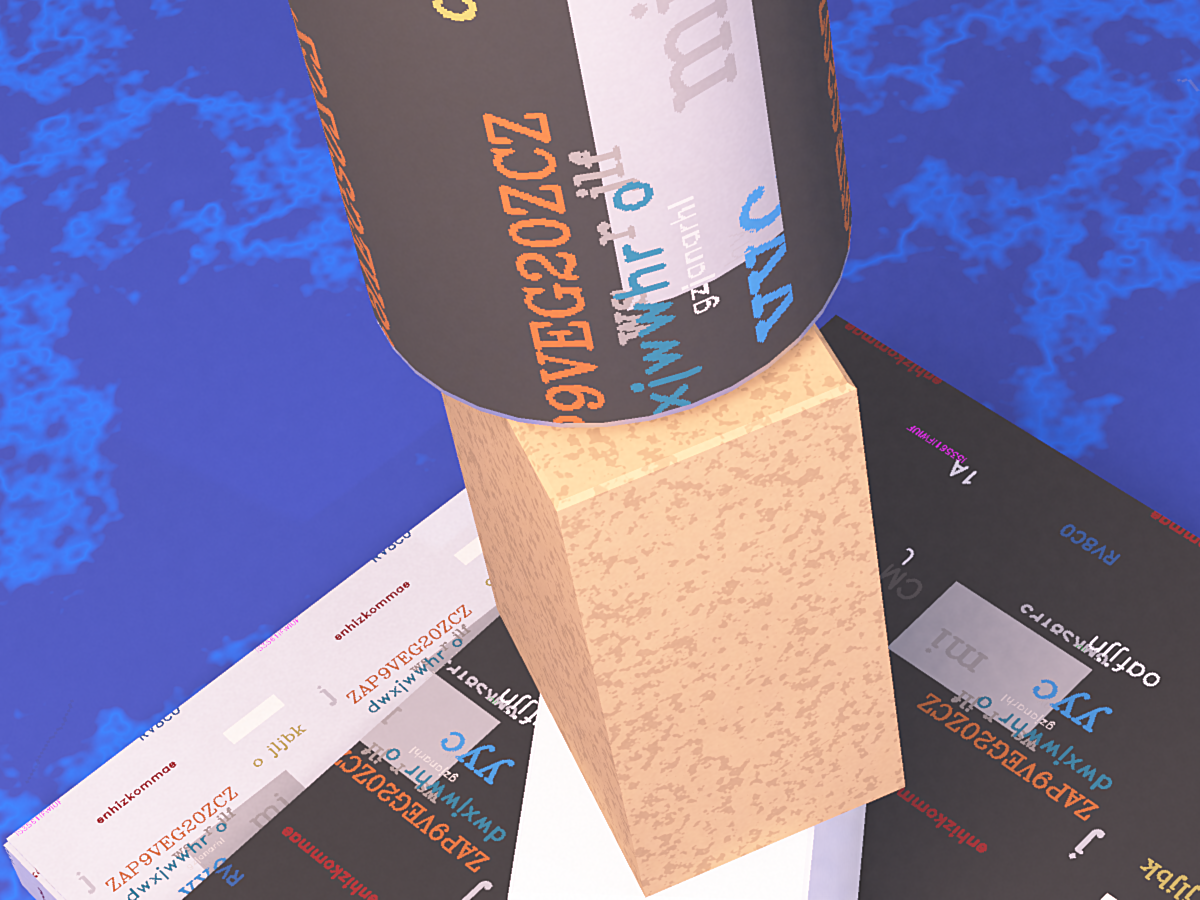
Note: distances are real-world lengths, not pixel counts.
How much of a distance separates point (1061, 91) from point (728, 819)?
272 millimetres

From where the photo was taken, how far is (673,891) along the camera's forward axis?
1.773 ft

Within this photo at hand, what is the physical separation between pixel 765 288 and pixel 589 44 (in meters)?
0.056

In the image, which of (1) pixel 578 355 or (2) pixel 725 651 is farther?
(2) pixel 725 651

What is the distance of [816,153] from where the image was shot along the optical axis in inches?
18.09

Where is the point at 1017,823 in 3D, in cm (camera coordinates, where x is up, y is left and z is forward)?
(-6.3, -7.0, 61.2)

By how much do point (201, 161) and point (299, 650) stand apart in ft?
0.485

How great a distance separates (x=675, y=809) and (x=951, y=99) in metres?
0.275

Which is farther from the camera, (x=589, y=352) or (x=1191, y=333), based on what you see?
(x=1191, y=333)

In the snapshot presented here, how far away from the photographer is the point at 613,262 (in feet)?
1.466

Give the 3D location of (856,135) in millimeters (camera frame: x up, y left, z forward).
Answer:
(66, -53, 760)

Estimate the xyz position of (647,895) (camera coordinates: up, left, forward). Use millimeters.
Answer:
(-66, -7, 539)

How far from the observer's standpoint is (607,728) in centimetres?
50.6

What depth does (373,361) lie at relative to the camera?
2.420 ft

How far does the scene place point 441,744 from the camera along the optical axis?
63.8 cm

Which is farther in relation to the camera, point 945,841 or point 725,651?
point 945,841

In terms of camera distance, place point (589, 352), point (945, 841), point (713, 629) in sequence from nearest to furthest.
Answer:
point (589, 352)
point (713, 629)
point (945, 841)

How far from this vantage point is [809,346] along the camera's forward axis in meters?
0.480

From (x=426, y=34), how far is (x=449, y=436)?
306 millimetres

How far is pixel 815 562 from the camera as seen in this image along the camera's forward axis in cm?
49.8

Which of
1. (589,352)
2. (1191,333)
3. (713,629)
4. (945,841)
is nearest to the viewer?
(589,352)

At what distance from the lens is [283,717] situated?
0.666 meters

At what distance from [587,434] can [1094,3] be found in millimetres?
331
